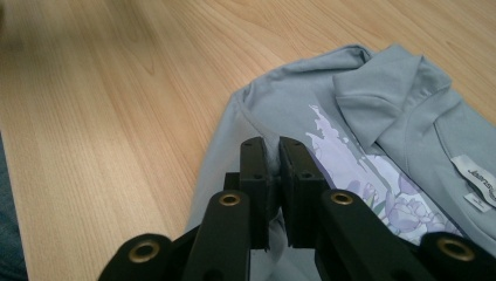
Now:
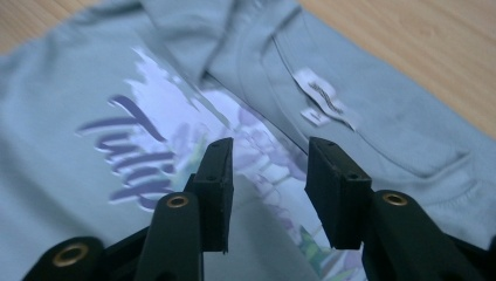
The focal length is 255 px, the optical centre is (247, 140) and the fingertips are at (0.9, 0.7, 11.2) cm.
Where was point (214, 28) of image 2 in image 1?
[394, 109]
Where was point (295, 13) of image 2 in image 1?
[457, 104]
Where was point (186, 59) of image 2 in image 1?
[361, 127]
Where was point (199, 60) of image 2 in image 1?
[374, 131]
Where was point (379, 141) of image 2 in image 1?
out of view
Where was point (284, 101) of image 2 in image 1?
[446, 181]
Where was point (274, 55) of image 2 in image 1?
[433, 137]
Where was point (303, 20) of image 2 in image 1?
[462, 111]
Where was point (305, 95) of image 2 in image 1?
[464, 179]
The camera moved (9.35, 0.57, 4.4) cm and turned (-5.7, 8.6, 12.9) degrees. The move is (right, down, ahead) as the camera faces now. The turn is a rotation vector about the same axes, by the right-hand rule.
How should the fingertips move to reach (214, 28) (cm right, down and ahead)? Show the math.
Same point in image 1: (394, 109)
Lens distortion: small
With the camera's turn undone = (394, 109) rotated by (5.7, -8.6, -12.9) degrees = (337, 59)
Parallax in x = 337 - 214 = 123 px
Pixels from centre = 337 - 247 = 90 px
Depth = (focal length * move right - pixels from centre * move ahead) / parallax = (255 * 9.35 - 90 * 4.4) / 123 = (2384.25 - 396) / 123 = 1988.25 / 123 = 16.2 cm
Right of the camera = (x - centre x) * depth / focal length = (214 - 247) * 16.2 / 255 = -2.1 cm
Down from the camera = (y - centre y) * depth / focal length = (28 - 140) * 16.2 / 255 = -7.1 cm
From the fingertips = (right, down, depth) - fingertips = (-2.1, -7.1, 16.2) - (0.9, 0.7, 11.2) = (-3.0, -7.8, 5.0) cm
Is that point where the fingertips would close? no
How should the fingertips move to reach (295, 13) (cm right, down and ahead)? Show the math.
Same point in image 1: (457, 104)
Lens distortion: small
With the camera's turn undone = (457, 104) rotated by (5.7, -8.6, -12.9) degrees = (390, 44)
Parallax in x = 390 - 295 = 95 px
Pixels from centre = 390 - 247 = 143 px
Depth = (focal length * move right - pixels from centre * move ahead) / parallax = (255 * 9.35 - 143 * 4.4) / 95 = (2384.25 - 629.2) / 95 = 1755.05 / 95 = 18.5 cm
Right of the camera = (x - centre x) * depth / focal length = (295 - 247) * 18.5 / 255 = 3.5 cm
Down from the camera = (y - centre y) * depth / focal length = (13 - 140) * 18.5 / 255 = -9.2 cm
From the fingertips = (right, down, depth) - fingertips = (3.5, -9.2, 18.5) - (0.9, 0.7, 11.2) = (2.6, -9.9, 7.3) cm
Is that point where the fingertips would close? no
